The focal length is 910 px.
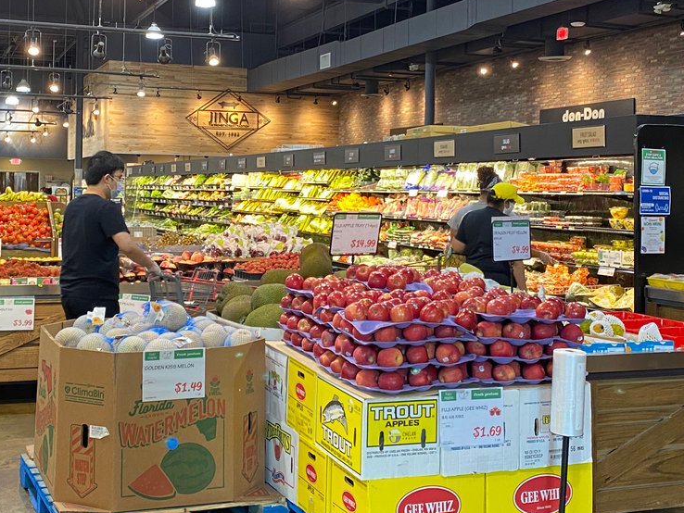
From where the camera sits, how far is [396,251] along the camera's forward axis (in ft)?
36.9

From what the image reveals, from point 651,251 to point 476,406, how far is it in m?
4.12

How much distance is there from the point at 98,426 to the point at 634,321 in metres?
2.59

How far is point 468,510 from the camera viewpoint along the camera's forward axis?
3559 millimetres

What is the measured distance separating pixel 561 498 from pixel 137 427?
1647 millimetres

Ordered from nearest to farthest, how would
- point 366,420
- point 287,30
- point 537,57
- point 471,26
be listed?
point 366,420, point 471,26, point 537,57, point 287,30

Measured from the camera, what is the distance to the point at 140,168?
21478 mm

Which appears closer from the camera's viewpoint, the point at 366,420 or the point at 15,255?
the point at 366,420

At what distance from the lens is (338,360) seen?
366 cm

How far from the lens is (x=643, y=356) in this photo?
3935mm

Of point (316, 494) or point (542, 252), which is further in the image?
point (542, 252)

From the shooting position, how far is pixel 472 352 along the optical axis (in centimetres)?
358

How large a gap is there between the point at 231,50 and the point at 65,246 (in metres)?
17.2

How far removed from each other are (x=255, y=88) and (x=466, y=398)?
18543 millimetres

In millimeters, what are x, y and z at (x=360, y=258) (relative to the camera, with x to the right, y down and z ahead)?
(198, 17, 10702)

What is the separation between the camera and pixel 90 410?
3.70 meters

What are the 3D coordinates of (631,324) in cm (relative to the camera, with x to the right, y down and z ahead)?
(138, 32, 458)

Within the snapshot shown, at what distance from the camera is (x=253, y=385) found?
4042 mm

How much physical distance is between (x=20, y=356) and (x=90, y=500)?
2.87 meters

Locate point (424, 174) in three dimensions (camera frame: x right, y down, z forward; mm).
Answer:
(973, -983, 10929)

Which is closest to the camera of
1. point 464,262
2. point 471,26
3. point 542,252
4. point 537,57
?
point 464,262

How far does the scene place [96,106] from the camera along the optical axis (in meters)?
22.4

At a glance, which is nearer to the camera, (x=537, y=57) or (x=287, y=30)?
(x=537, y=57)
